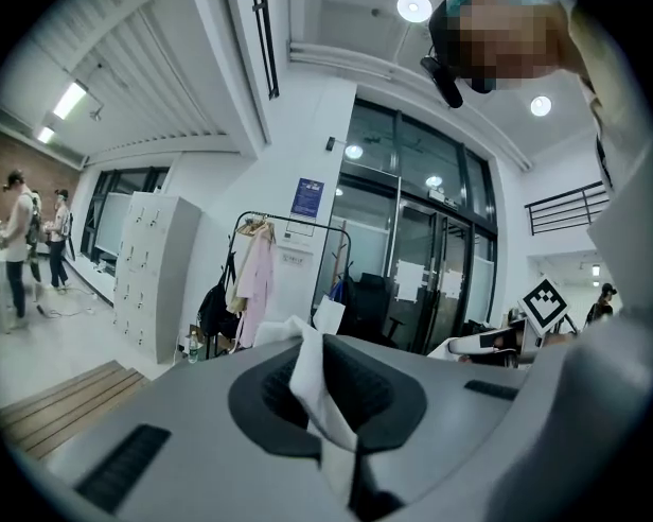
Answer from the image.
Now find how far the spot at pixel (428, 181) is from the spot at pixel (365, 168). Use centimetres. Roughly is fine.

about 135 cm

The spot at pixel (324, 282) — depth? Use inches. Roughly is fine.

about 83 in

